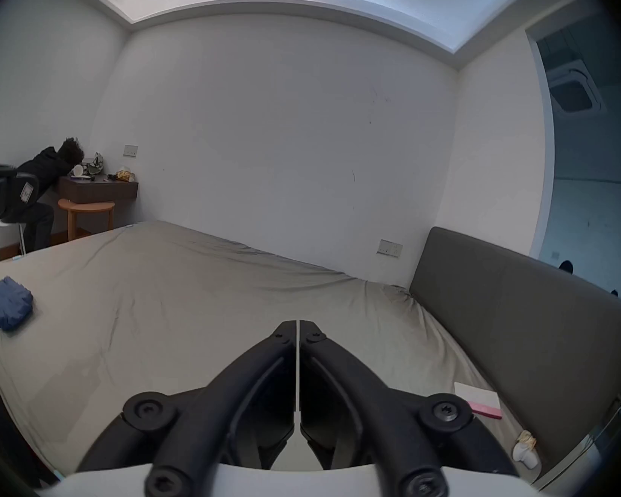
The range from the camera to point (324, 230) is 1416 mm.
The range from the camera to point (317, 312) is 895 mm.
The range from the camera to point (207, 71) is 1096 mm.
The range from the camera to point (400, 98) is 1183 mm.
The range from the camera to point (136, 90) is 1083 mm.
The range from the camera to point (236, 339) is 596 mm.
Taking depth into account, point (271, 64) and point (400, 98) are 946 mm apart.
